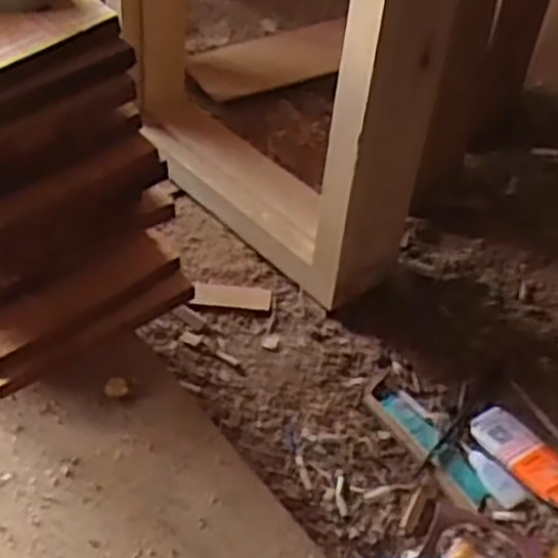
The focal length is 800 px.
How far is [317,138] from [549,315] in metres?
0.413

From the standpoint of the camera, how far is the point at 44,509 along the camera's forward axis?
30.14 inches

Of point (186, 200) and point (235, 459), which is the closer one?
point (235, 459)

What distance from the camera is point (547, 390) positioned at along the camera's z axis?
3.012ft

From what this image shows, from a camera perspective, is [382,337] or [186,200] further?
[186,200]

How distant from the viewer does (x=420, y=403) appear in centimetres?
90.6

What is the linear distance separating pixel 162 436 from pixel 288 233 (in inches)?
12.02

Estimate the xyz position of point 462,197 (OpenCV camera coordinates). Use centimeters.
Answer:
(25.0, -11.3, 110.8)

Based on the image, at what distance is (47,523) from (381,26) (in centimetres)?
56.7

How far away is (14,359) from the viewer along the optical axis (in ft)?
2.205

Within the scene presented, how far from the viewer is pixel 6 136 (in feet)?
1.874

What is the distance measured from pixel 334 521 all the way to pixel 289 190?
1.402 feet

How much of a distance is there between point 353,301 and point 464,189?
273mm

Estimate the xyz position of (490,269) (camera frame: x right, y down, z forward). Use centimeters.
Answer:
(26.6, -1.3, 103.3)

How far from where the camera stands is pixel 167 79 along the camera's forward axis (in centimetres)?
114.9

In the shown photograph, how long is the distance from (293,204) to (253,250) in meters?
0.079

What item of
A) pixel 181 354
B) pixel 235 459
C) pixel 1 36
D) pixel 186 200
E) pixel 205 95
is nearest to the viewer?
pixel 1 36

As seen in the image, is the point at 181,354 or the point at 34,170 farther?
the point at 181,354

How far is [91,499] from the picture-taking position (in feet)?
2.539

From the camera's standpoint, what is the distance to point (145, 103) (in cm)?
113.1

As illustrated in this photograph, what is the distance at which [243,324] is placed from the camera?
96.7cm

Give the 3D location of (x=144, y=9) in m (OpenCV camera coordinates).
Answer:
(-0.185, -0.372, 1.071)

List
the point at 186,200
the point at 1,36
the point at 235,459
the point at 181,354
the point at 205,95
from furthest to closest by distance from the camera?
the point at 205,95 > the point at 186,200 > the point at 181,354 > the point at 235,459 > the point at 1,36
